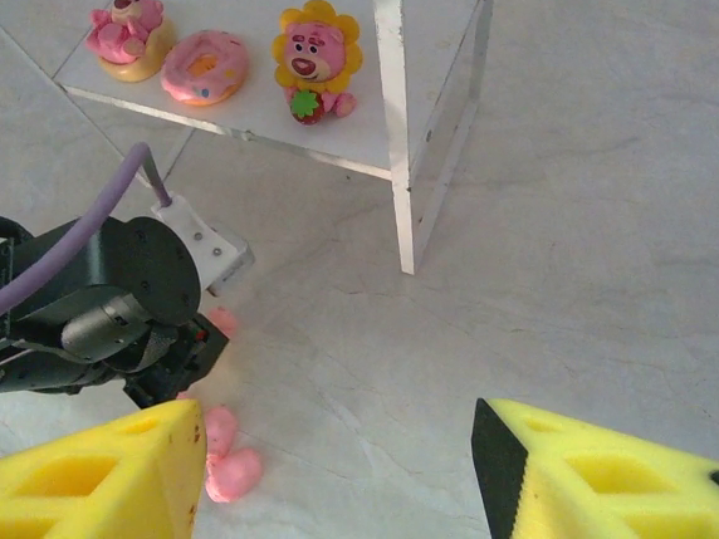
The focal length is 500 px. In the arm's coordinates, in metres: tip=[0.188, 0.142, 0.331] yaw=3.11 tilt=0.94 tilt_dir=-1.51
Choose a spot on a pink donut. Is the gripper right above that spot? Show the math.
Pink donut: pixel (204, 67)
Where the gripper would land: (392, 473)
Gap right in the picture ≈ -0.108 m
Gap up in the picture ≈ 0.251 m
Picture right, in the arm's axes = (cos(yaw), sin(yaw)) = (cos(3.11), sin(3.11)) = (-1.000, 0.032)
Picture up, in the arm's axes = (-sin(yaw), cos(yaw)) = (-0.032, -1.000)
Move = gap right · picture right + gap up · picture up = -0.108 · (-1.000, 0.032) + 0.251 · (-0.032, -1.000) = (0.100, -0.254) m
Goal = tip + move = (0.188, 0.142) + (0.100, -0.254) = (0.288, -0.112) m
Distance to move = √(0.100² + (-0.254)²) = 0.273 m
Lined up (within 0.02 m)? 0.273 ≥ 0.02, so no
